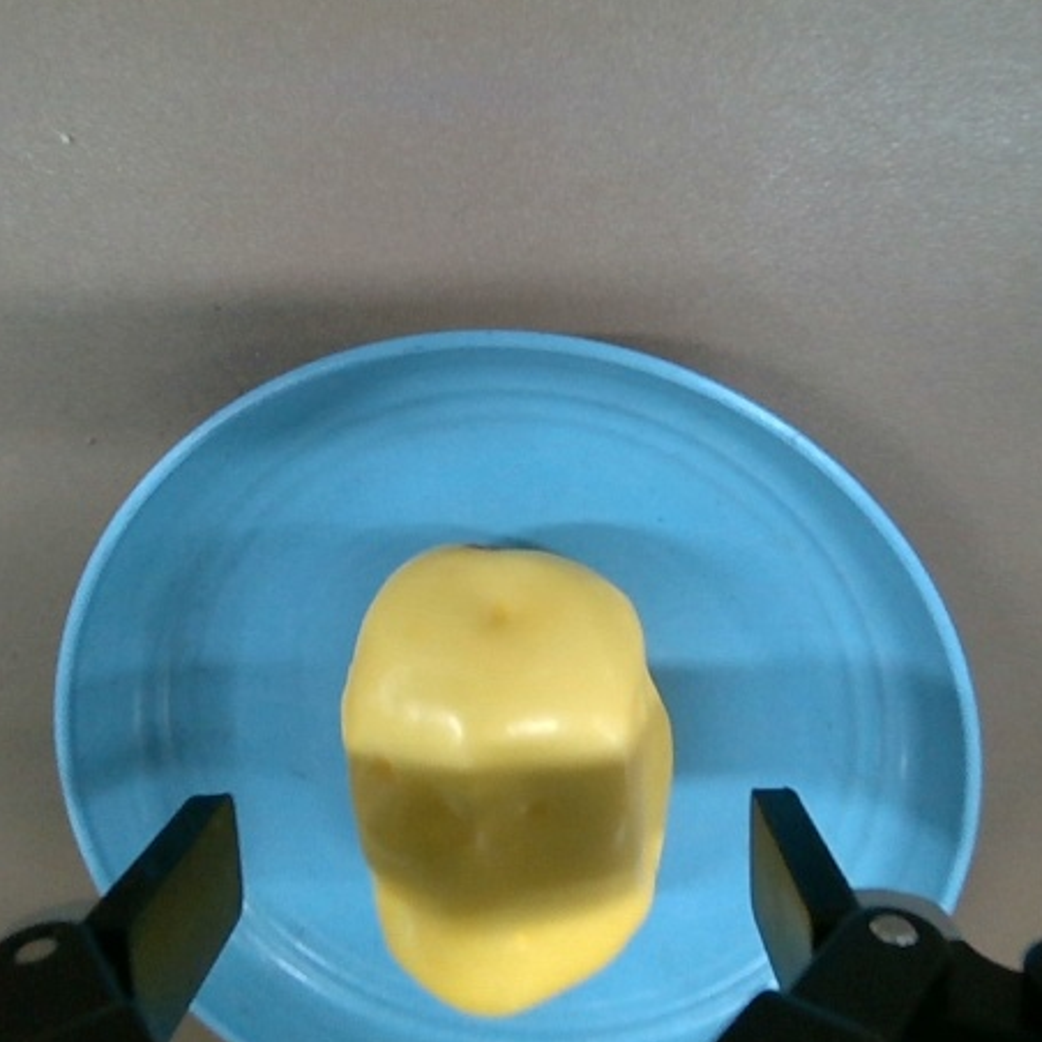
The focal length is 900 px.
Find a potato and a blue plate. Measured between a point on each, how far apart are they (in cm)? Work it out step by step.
Potato: pixel (499, 741), depth ≈ 16.6 cm
Blue plate: pixel (784, 549), depth ≈ 18.9 cm
Offset across the image ≈ 6.8 cm
Depth offset = 18.9 - 16.6 = 2.3 cm
Straight-line distance = √(offset across the image² + depth offset²) = √(6.8² + 2.3²) = 7.2 cm
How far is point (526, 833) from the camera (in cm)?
16.7
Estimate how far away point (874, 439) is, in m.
0.192
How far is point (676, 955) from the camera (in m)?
0.221
